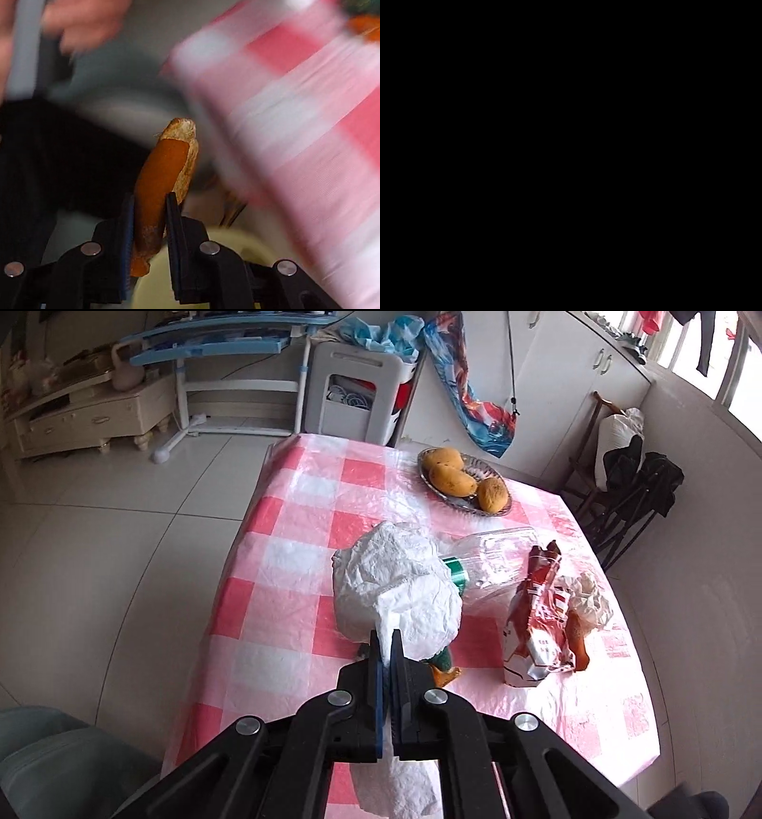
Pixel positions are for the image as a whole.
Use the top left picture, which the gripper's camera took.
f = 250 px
the surface at (242, 160) depth estimate: 161mm
the surface at (151, 41) range from camera: 1291mm
camera range to the surface at (357, 203): 107mm
closer one (the surface at (109, 91), the surface at (166, 157)): the surface at (166, 157)
straight-line distance the surface at (166, 157) to the surface at (242, 160): 57mm
the surface at (279, 152) distance from lens: 143mm
the surface at (319, 131) distance from viewpoint: 137mm
